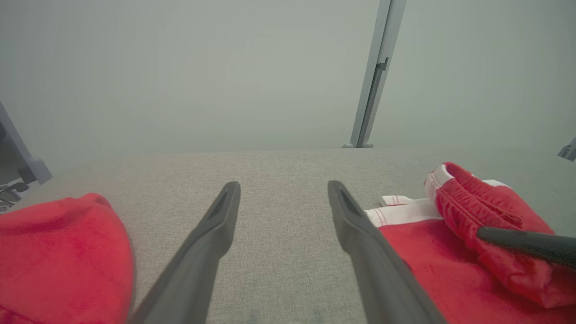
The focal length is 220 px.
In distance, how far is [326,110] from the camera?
677mm

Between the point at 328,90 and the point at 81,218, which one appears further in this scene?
the point at 328,90

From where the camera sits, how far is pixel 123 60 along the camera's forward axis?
523 millimetres

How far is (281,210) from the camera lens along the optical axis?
26.4cm

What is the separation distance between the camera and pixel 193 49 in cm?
53.7

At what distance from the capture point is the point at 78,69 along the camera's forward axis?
0.514m

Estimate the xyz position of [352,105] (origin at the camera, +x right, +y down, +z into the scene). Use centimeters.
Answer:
(20.1, -20.8, 68.3)

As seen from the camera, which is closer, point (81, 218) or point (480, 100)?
point (81, 218)

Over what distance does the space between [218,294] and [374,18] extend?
0.691 metres

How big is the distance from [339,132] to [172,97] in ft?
1.662

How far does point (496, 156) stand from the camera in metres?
0.437

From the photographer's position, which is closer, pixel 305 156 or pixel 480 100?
pixel 305 156

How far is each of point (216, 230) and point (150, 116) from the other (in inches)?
25.96

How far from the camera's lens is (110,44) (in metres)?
0.500

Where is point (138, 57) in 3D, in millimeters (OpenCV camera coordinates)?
(-364, -283, 525)

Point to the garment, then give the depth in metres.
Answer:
(450, 270), 0.191 metres

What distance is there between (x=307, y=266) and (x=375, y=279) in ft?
0.498

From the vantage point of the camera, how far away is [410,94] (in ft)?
2.272
